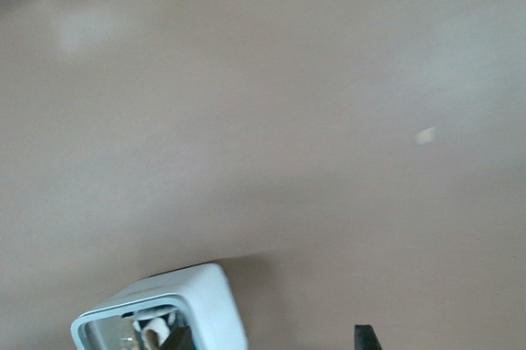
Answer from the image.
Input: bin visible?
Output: yes
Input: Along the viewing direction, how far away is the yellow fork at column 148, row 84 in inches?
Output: yellow fork not found
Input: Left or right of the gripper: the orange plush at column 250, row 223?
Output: not in this picture
